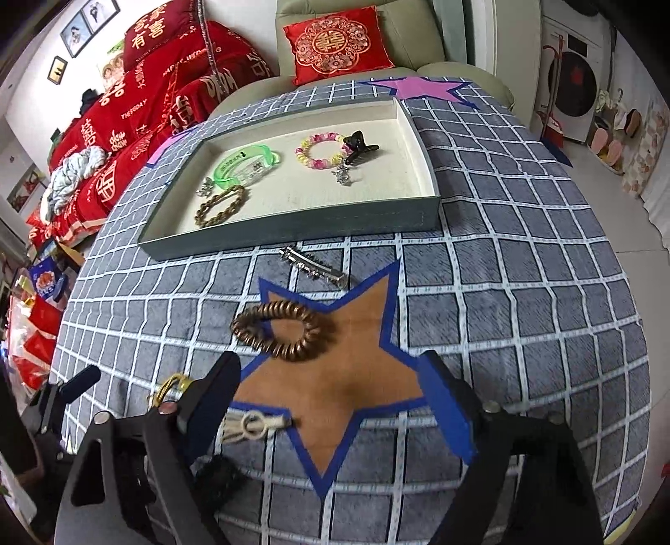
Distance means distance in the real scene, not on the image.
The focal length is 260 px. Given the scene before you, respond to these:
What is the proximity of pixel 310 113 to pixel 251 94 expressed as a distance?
64.1cm

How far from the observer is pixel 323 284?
0.606 ft

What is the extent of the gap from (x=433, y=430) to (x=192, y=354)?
0.179 m

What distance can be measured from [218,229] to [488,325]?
21.3 cm

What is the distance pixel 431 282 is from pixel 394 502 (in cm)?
14.2

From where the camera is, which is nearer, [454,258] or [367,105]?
[454,258]

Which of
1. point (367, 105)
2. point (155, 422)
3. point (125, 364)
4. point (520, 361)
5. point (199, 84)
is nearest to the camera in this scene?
point (155, 422)

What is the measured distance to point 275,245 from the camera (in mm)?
213

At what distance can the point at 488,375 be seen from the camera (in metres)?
0.127

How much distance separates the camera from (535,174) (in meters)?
0.196

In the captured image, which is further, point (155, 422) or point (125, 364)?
point (125, 364)

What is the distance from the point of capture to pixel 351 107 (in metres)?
0.277

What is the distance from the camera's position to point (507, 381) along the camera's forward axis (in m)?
0.122

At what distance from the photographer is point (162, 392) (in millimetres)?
164

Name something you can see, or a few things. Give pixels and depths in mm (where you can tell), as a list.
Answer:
- brown coil hair tie (282,325)
- cream hair clip (255,425): 141 mm
- grey tray (292,235): 203 mm
- silver hair clip (312,268): 190 mm
- pink bead bracelet (320,150)
- brown bead bracelet (220,206)

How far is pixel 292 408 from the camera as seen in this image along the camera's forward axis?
0.478 ft

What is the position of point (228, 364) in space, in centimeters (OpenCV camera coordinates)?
(-4.1, 3.2, 9.7)

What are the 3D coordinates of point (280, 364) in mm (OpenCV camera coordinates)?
(-31, 51, 162)
